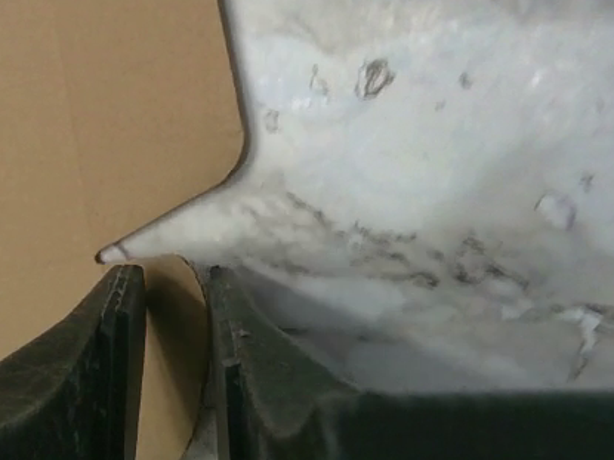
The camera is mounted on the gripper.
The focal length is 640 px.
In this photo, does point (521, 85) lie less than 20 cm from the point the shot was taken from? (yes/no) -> yes
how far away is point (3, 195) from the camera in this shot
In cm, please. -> 19.3 cm
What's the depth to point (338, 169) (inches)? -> 5.4 in
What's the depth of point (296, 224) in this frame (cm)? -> 14.2 cm
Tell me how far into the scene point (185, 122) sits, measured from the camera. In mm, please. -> 154 mm
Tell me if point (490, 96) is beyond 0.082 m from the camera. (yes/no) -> yes
